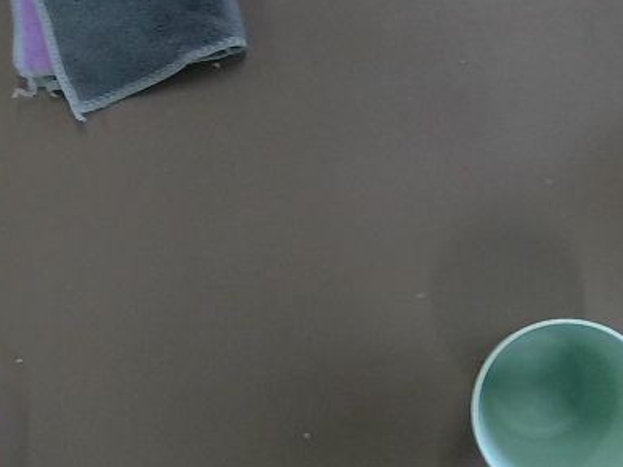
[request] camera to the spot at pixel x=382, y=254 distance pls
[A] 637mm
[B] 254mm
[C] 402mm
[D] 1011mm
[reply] [C] 402mm
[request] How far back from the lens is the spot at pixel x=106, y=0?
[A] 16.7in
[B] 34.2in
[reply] [A] 16.7in
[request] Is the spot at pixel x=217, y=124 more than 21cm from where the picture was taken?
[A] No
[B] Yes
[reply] [B] Yes
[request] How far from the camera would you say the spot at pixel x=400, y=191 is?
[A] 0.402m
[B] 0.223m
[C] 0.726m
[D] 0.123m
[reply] [A] 0.402m
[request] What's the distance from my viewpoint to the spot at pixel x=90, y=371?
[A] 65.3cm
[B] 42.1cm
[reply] [B] 42.1cm
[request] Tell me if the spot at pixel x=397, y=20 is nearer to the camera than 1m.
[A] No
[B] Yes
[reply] [B] Yes
